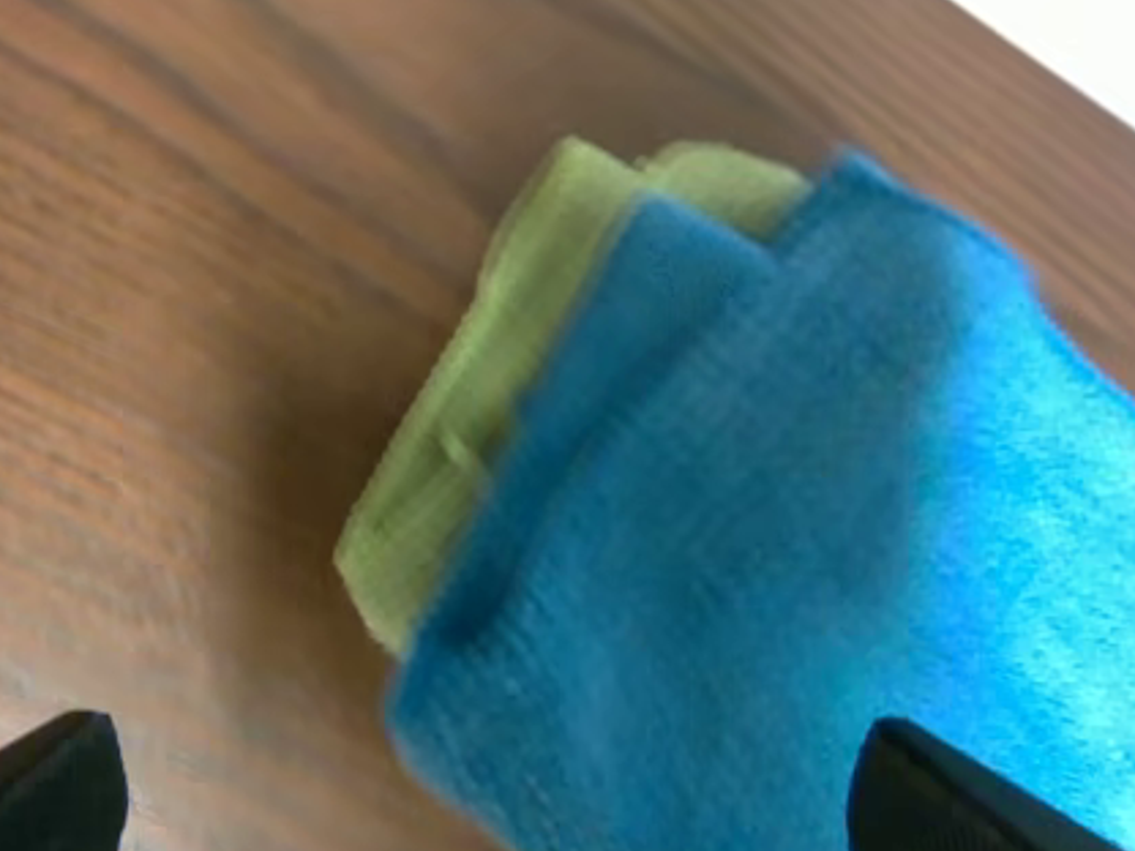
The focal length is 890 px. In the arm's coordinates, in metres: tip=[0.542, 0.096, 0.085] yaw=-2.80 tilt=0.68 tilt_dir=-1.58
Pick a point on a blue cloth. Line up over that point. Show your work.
Blue cloth: pixel (844, 516)
Spot straight below the gripper: (405, 717)
Gap right in the image ≈ 0.070 m
Gap up in the image ≈ 0.032 m
Image right, in the arm's axes = (cos(yaw), sin(yaw)) = (cos(-2.80), sin(-2.80)) = (-0.942, -0.335)
Image up, in the arm's axes = (-sin(yaw), cos(yaw)) = (0.335, -0.942)
Move = gap right × image right + gap up × image up = 0.070 × (-0.942, -0.335) + 0.032 × (0.335, -0.942) = (-0.055, -0.054) m
Target = tip + move = (0.542, 0.096) + (-0.055, -0.054) = (0.487, 0.042) m
Distance to move = √((-0.055)² + (-0.054)²) = 0.077 m
Lined up already (within 0.02 m)? 0.077 ≥ 0.02, so no
